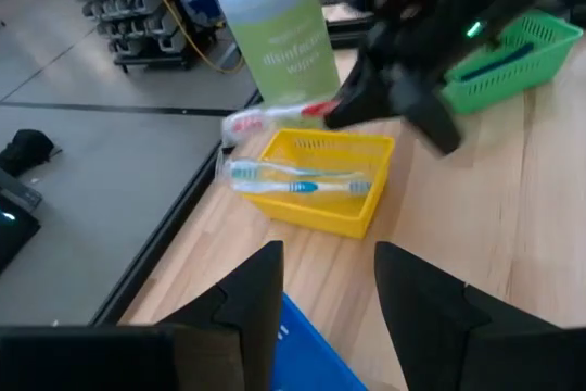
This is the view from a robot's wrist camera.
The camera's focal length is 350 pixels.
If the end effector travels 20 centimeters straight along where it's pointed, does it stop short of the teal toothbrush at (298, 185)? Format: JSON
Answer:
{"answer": true}
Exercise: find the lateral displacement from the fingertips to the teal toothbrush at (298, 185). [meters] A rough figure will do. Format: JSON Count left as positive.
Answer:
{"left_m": 0.01}
